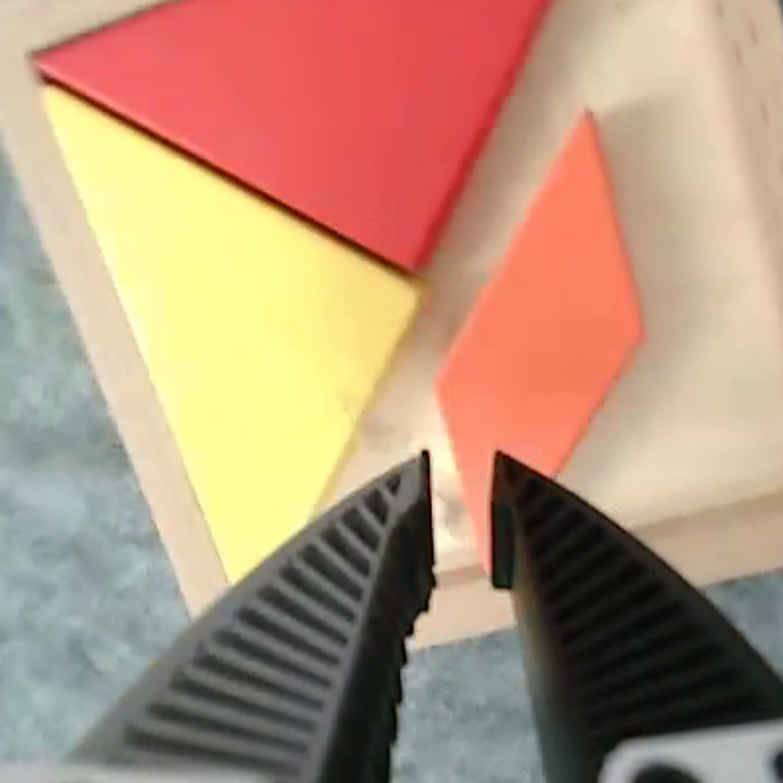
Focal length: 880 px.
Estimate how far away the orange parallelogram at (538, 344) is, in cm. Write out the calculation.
Physical size: about 2.6 cm
Endpoints: (473, 307), (613, 387)
Apparent size = sqrt((613 - 473)^2 + (387 - 307)^2) = 161 px
Depth = focal length * physical size / apparent size = 880 * 2.6 / 161 = 14.2 cm
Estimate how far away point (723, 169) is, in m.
0.138
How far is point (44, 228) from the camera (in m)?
0.148
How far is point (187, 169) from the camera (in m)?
0.141
